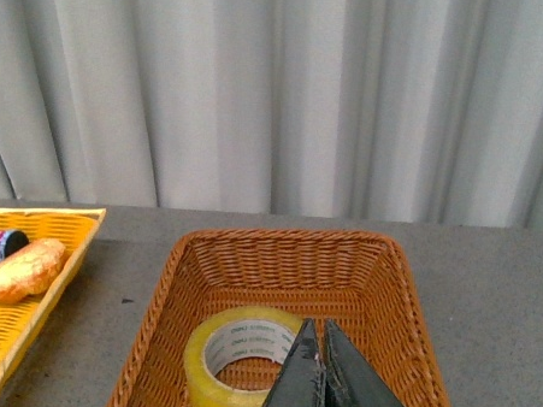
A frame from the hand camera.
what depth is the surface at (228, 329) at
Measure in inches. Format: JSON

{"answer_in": 16.0}

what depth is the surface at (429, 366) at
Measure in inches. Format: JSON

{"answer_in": 14.3}

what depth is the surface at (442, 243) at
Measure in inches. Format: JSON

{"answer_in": 25.5}

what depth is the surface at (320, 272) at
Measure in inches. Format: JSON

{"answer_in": 20.9}

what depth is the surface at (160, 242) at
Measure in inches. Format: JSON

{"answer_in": 25.2}

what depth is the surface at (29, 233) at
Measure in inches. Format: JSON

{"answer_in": 23.2}

